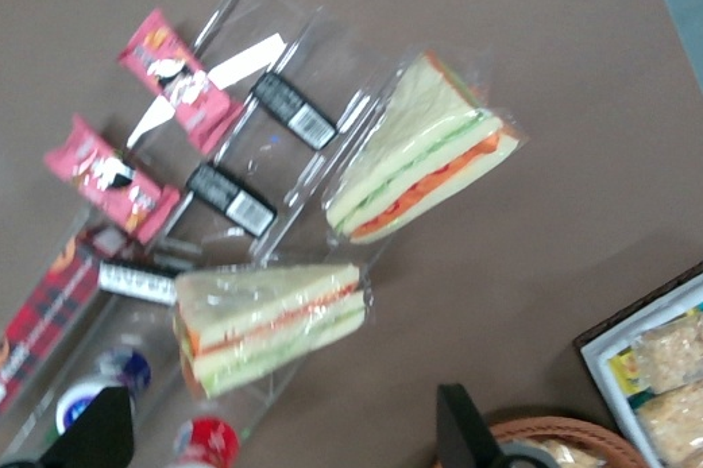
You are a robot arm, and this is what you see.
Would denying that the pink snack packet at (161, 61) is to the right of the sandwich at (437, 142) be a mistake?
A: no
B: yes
A
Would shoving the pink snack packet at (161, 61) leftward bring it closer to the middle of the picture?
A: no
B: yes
A
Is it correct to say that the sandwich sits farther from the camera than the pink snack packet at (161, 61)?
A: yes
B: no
B
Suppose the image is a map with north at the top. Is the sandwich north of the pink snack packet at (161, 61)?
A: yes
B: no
B
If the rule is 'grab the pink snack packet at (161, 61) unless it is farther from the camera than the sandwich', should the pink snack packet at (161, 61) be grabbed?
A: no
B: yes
A
